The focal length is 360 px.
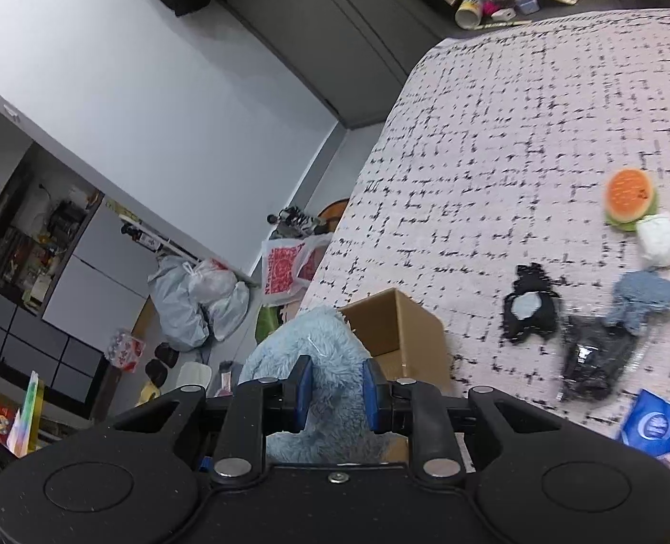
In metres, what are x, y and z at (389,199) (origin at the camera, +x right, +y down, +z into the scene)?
(0.075, -0.101, 0.484)

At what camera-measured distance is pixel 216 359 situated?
1.427 meters

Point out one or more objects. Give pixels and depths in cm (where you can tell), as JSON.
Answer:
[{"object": "black packet", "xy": [590, 357], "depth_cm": 19.8}, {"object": "orange plush", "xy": [628, 196], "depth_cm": 22.2}, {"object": "black plush", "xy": [530, 308], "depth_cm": 26.7}, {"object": "white plush", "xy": [659, 241]}, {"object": "grey-blue plush", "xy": [643, 298], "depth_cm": 18.5}, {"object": "blue packet", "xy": [654, 425]}]

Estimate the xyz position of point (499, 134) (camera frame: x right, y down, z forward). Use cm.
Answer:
(20.9, -17.7, 39.8)

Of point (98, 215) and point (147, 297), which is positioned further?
point (147, 297)

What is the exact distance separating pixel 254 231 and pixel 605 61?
4.464 feet

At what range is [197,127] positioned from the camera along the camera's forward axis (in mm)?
1254

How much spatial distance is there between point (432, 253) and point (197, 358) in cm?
140.6

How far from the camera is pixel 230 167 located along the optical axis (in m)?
1.370

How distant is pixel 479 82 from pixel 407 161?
0.188 meters

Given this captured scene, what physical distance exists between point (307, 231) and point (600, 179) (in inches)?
44.46

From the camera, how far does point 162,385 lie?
1660 millimetres

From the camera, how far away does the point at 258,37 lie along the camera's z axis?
135.5 centimetres

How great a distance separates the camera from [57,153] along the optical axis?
3.248ft

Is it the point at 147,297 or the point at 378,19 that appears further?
the point at 147,297

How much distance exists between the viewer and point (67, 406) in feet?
7.166

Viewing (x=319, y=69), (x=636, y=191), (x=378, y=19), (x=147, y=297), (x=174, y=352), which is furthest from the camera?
(x=147, y=297)

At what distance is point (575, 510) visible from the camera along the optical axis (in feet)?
0.121
